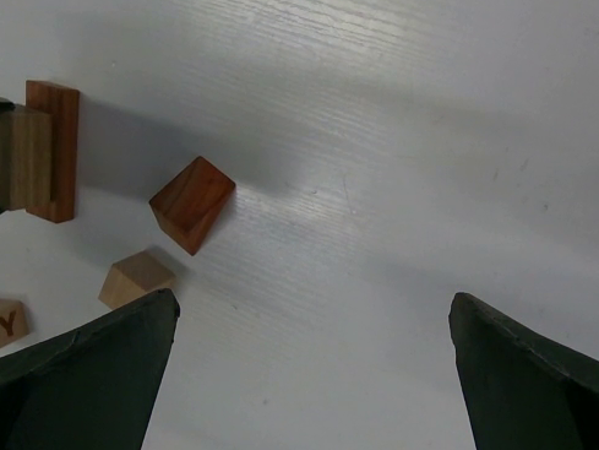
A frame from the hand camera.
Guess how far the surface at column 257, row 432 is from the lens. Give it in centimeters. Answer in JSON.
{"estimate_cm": 32.7}
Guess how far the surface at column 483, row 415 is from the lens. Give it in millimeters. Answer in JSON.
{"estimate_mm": 113}
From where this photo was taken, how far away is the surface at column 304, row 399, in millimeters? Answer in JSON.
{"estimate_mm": 306}
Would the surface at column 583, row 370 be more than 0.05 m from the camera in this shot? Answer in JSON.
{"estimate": true}
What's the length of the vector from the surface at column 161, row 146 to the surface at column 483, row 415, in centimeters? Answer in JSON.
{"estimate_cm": 25.0}
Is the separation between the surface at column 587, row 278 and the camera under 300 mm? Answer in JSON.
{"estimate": true}
